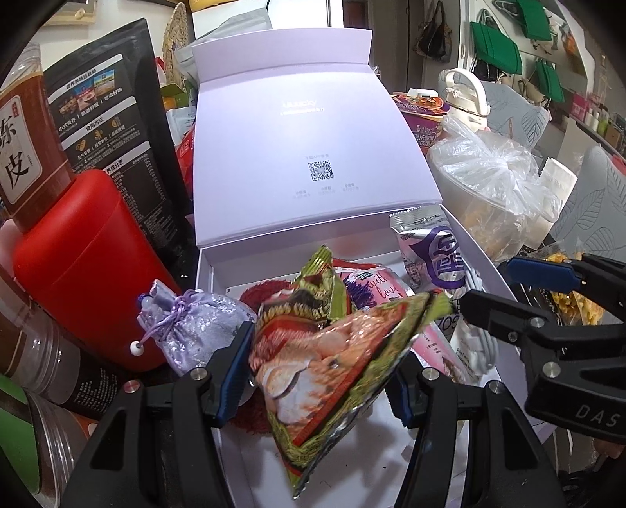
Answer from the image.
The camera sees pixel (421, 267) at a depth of 18 centimetres.
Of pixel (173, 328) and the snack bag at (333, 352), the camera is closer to the snack bag at (333, 352).
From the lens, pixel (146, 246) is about 15 centimetres away.
